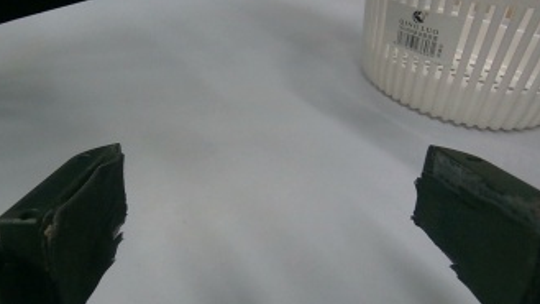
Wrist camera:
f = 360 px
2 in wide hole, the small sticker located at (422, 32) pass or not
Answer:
Yes
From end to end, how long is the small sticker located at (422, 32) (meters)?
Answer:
0.046 m
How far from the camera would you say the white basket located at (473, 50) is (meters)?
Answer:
0.205 m
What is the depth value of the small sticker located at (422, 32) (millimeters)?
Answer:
216 mm
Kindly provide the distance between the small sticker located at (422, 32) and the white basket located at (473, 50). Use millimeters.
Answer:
30 mm
